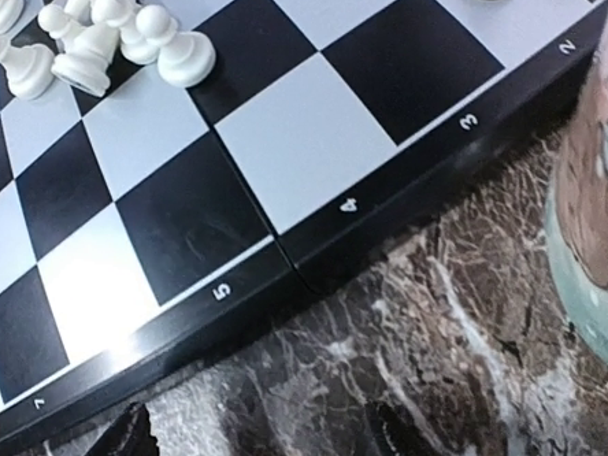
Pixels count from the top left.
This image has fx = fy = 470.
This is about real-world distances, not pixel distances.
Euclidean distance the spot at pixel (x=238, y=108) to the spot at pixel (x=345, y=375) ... 6.9 cm.
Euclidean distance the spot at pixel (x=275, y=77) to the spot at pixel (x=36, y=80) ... 8.2 cm.
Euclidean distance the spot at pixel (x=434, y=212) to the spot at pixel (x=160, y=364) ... 7.3 cm.
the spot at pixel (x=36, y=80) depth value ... 12.8 cm.
